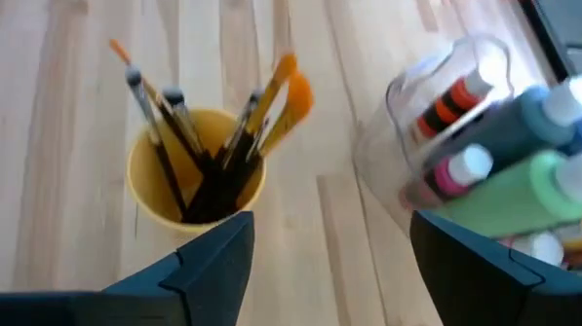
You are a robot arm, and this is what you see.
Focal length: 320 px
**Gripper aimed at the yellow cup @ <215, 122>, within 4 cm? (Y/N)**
N.

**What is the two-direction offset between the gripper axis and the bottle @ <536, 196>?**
It's 14.0 cm right and 3.2 cm down.

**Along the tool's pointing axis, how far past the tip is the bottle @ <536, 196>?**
I'd say 9.6 cm.

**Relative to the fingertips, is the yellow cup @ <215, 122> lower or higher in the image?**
In the image, the yellow cup @ <215, 122> appears higher than the fingertips.

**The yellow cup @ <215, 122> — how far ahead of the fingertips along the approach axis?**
Still 11.6 cm.

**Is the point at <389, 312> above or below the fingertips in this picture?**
The point at <389, 312> appears below the fingertips in the picture.

